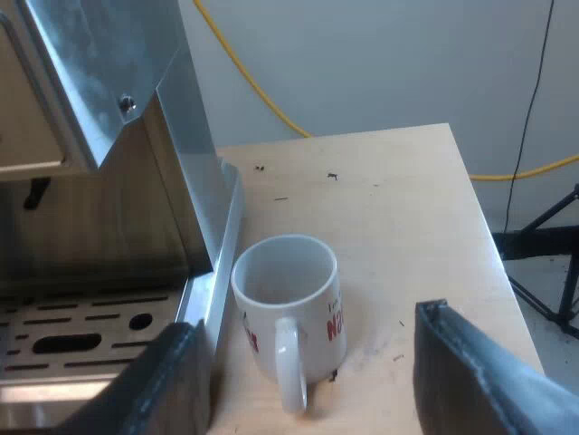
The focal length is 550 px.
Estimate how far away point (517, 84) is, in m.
1.28
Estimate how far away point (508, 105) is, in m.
1.31
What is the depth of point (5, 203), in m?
0.46
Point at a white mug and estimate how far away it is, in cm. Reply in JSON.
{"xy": [284, 278], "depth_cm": 46.5}
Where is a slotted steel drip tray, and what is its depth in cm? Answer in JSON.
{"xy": [69, 333], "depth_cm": 45.0}
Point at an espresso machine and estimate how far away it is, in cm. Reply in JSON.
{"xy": [121, 204], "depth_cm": 45.1}
